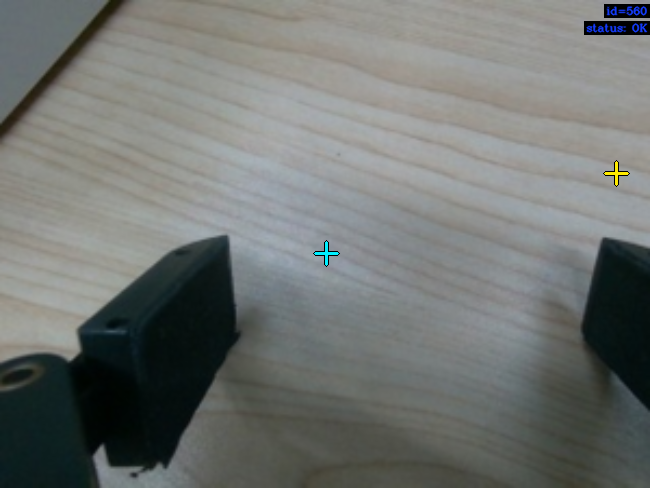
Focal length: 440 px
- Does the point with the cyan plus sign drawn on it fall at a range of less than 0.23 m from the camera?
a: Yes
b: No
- a
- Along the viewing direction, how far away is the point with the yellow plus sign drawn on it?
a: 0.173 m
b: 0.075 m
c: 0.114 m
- c
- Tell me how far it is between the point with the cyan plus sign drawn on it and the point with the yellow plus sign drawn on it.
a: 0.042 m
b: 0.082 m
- b
